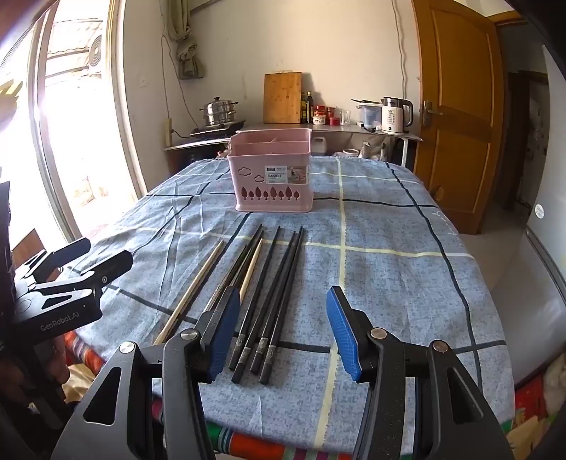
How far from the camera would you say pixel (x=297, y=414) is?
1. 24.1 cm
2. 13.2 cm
2.
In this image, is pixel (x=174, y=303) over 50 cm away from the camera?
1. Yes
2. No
2.
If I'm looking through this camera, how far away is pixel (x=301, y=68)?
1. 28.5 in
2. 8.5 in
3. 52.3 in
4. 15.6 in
3.
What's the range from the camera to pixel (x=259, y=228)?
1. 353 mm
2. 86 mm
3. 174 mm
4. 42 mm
1.
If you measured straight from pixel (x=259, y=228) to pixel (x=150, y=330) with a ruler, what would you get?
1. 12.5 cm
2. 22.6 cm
2.
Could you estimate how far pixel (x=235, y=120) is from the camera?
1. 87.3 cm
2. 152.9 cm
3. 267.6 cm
2.
